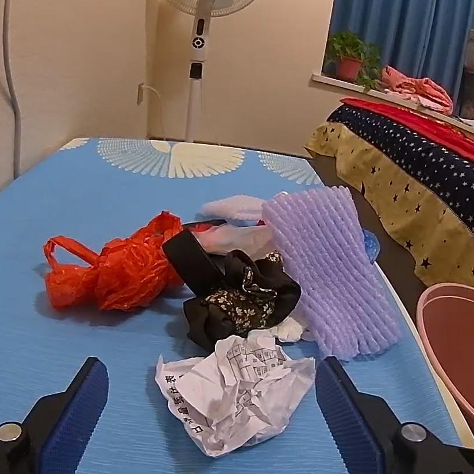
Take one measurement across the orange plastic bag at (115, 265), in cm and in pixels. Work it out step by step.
Physical size: about 4.9 cm
Edges: (110, 241), (125, 310)
Size in pixels = sqrt((125 - 110)^2 + (310 - 241)^2) = 71 px
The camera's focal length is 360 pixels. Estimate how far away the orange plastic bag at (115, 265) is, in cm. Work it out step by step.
Depth = focal length * physical size / size in pixels = 360 * 4.9 / 71 = 24.8 cm
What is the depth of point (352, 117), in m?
0.98
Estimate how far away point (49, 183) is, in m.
0.43
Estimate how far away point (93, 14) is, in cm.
58.1
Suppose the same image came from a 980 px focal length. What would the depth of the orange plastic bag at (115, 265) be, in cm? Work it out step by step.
Depth = focal length * physical size / size in pixels = 980 * 4.9 / 71 = 67.6 cm
